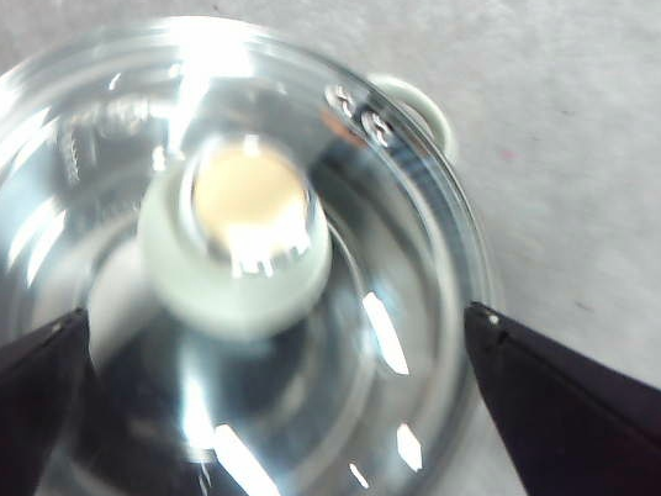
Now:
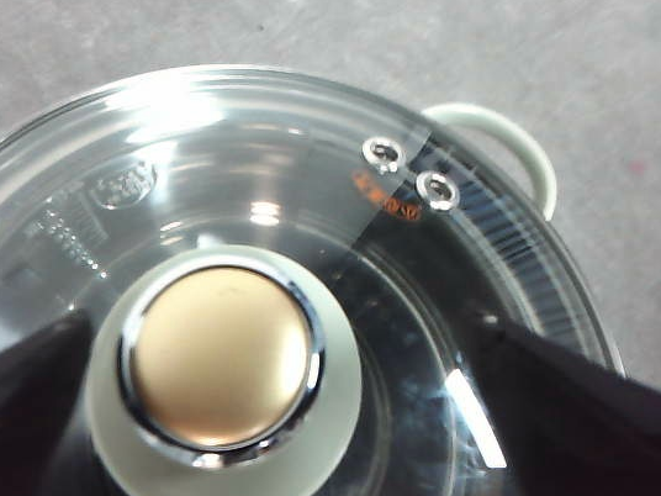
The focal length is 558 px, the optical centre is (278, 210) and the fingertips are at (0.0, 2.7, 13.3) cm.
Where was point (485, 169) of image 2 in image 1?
[409, 123]
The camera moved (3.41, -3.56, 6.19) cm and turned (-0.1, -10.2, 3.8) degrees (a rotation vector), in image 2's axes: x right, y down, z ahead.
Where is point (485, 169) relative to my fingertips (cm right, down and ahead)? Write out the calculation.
Match in image 1: (409, 123)
Lens distortion: small
Corrected for the turn = (409, 123) rotated by (0.1, 10.2, -3.8) degrees = (513, 104)
Shift in y = 104 − 169 = -65 px
Pixels from centre = 104 − 210 = -106 px
Depth = (focal length × move down − pixels from centre × move ahead) / shift = (558 × (-3.56) − (-106) × 6.19) / (-65) = (-1986.48 − (-656.14)) / (-65) = -1330.34 / (-65) = 20.5 cm
Right of the camera = (x − centre x) × depth / focal length = (485 − 278) × 20.5 / 558 = 7.6 cm
Down from the camera = (y − centre y) × depth / focal length = (169 − 210) × 20.5 / 558 = -1.5 cm
From the fingertips = (right, down, depth) − fingertips = (7.6, -1.5, 20.5) − (0.0, 2.7, 13.3) = (7.6, -4.2, 7.2) cm
Is that point where the fingertips would close? no
